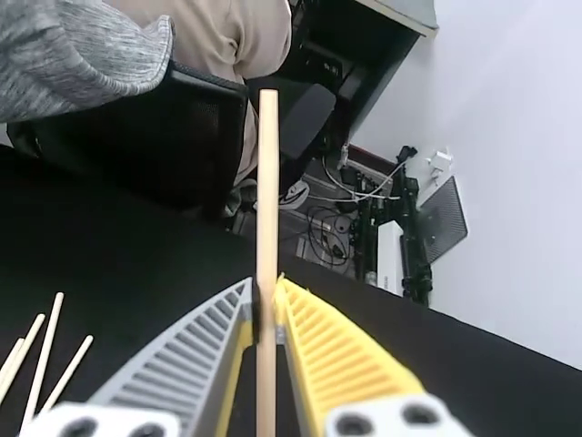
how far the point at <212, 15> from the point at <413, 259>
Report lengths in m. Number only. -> 1.12
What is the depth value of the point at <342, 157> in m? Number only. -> 1.76
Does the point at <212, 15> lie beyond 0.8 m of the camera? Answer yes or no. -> no
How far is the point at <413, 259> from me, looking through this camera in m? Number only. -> 1.37
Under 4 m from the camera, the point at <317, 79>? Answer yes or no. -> yes
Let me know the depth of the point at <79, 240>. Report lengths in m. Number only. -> 0.41
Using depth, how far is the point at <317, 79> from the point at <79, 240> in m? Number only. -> 1.25
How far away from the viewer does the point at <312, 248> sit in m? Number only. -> 1.40
